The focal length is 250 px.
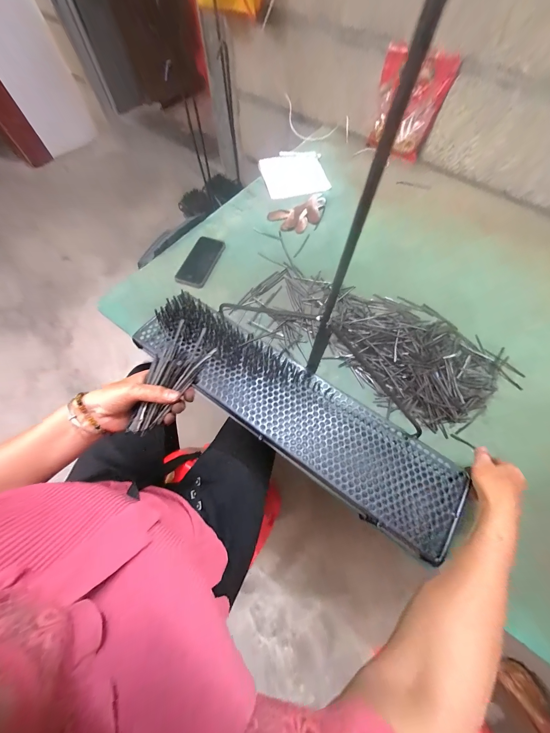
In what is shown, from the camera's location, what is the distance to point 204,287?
0.636 meters

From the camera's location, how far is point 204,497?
1.567ft

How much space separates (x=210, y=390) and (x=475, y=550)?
41.1 cm

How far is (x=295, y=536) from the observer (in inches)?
37.33

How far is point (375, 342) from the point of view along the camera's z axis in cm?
55.8

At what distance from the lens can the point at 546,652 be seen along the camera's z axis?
390 mm

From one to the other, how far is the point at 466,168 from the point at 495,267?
1.468 feet

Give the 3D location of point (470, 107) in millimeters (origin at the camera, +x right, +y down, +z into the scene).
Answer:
(572, -760, 739)

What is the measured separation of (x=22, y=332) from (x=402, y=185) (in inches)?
77.34

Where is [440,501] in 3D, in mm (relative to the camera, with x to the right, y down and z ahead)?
(247, 201, 376)

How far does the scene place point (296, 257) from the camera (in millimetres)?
703

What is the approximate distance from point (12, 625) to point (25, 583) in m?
0.028

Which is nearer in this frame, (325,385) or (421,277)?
(325,385)

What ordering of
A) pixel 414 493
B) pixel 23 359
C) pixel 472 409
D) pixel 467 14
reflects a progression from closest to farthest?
pixel 414 493 → pixel 472 409 → pixel 467 14 → pixel 23 359

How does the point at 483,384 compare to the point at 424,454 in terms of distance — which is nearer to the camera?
the point at 424,454

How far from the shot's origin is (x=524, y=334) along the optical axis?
0.610 m

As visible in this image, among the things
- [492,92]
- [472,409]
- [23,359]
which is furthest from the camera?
[23,359]

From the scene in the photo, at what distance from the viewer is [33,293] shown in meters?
1.376

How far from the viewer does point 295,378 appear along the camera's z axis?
1.477ft

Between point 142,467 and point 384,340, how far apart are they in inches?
23.39

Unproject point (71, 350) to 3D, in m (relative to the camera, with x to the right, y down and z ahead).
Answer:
(-1.052, -0.080, 1.302)

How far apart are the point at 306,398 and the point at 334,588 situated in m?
0.819
